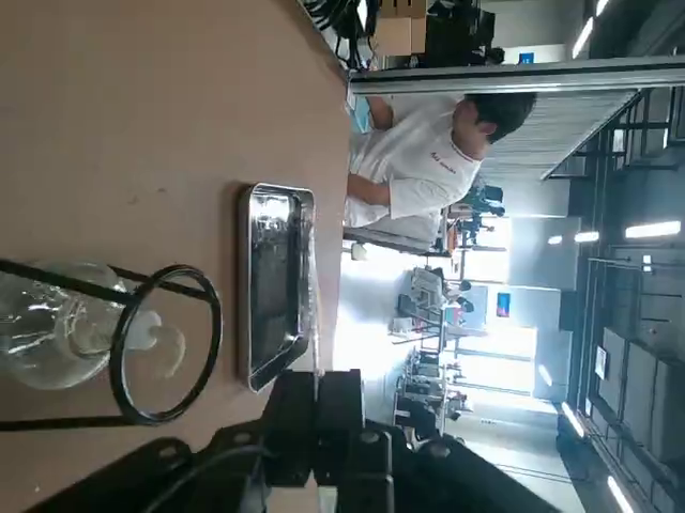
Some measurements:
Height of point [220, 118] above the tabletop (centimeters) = 0.0
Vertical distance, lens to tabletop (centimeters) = 27.1
